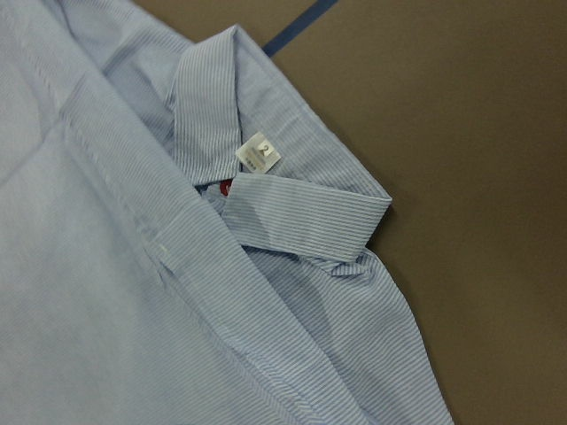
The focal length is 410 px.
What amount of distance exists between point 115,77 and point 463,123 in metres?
0.258

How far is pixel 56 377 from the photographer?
0.340m

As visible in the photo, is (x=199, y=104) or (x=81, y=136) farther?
(x=81, y=136)

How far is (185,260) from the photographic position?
0.300m

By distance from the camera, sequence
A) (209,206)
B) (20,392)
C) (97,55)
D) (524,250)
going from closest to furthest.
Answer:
(524,250)
(209,206)
(97,55)
(20,392)

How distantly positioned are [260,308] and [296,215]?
0.069 meters

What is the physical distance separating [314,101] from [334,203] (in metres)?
0.073

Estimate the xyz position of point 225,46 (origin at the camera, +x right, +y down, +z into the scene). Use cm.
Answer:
(-4.1, -11.5, 28.7)

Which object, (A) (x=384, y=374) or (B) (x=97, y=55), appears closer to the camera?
(A) (x=384, y=374)

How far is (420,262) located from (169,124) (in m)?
0.202

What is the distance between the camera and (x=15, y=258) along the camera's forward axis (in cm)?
35.2

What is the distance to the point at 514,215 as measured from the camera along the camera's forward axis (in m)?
0.245

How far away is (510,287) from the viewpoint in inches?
9.66

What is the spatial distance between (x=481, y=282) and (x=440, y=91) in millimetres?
121

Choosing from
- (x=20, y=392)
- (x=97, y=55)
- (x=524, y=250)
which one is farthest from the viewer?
(x=20, y=392)

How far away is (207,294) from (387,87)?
188 millimetres

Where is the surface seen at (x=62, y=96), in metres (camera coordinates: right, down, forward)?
(-0.184, -0.095, 0.338)

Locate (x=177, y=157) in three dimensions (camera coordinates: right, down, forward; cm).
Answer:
(-7.9, -4.0, 30.2)

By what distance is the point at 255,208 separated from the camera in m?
0.285

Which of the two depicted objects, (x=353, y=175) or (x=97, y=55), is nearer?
(x=353, y=175)

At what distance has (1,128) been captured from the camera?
0.358m

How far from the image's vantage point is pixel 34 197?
1.136 feet

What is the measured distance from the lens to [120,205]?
31.9 centimetres
